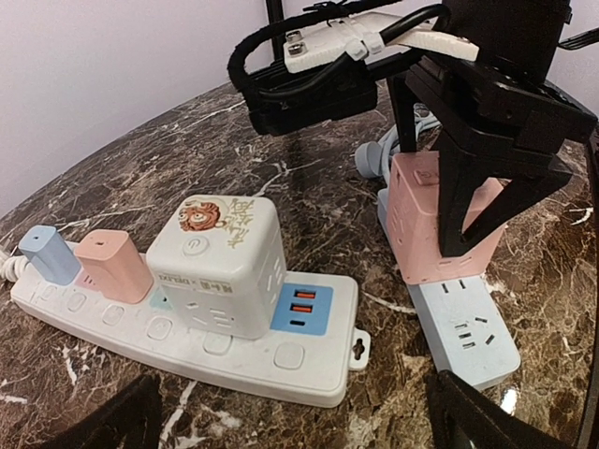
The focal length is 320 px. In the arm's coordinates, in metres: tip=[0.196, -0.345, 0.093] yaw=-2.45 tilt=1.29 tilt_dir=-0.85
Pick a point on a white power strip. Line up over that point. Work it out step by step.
White power strip: pixel (292, 367)
Spot straight below the gripper: (314, 443)
Gap right in the image ≈ -0.009 m
Gap up in the image ≈ 0.036 m
Image right, in the arm's axes = (cos(yaw), sin(yaw)) = (cos(-2.45), sin(-2.45)) = (-0.770, -0.638)
Image up, in the arm's axes = (-sin(yaw), cos(yaw)) = (0.638, -0.770)
Move = gap right × image right + gap up × image up = -0.009 × (-0.770, -0.638) + 0.036 × (0.638, -0.770) = (0.030, -0.022) m
Goal = tip + move = (0.196, -0.345) + (0.030, -0.022) = (0.226, -0.367) m
Length of the move = √(0.030² + (-0.022)²) = 0.037 m
Lined up already (within 0.02 m)? 0.037 ≥ 0.02, so no
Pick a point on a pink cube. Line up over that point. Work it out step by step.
Pink cube: pixel (413, 217)
Spot straight below the gripper: (314, 443)
Gap right in the image ≈ 0.059 m
Gap up in the image ≈ 0.089 m
Image right, in the arm's axes = (cos(yaw), sin(yaw)) = (cos(-2.45), sin(-2.45)) = (-0.770, -0.638)
Image up, in the arm's axes = (-sin(yaw), cos(yaw)) = (0.638, -0.770)
Move = gap right × image right + gap up × image up = 0.059 × (-0.770, -0.638) + 0.089 × (0.638, -0.770) = (0.011, -0.106) m
Goal = tip + move = (0.196, -0.345) + (0.011, -0.106) = (0.207, -0.451) m
Length of the move = √(0.011² + (-0.106)²) = 0.107 m
Lined up already (within 0.02 m)? 0.107 ≥ 0.02, so no
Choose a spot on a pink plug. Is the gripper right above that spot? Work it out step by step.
Pink plug: pixel (107, 253)
Spot straight below the gripper: (314, 443)
Gap right in the image ≈ -0.118 m
Gap up in the image ≈ 0.086 m
Image right, in the arm's axes = (cos(yaw), sin(yaw)) = (cos(-2.45), sin(-2.45)) = (-0.770, -0.638)
Image up, in the arm's axes = (-sin(yaw), cos(yaw)) = (0.638, -0.770)
Move = gap right × image right + gap up × image up = -0.118 × (-0.770, -0.638) + 0.086 × (0.638, -0.770) = (0.146, 0.009) m
Goal = tip + move = (0.196, -0.345) + (0.146, 0.009) = (0.342, -0.336) m
Length of the move = √(0.146² + 0.009²) = 0.146 m
Lined up (within 0.02 m)? 0.146 ≥ 0.02, so no
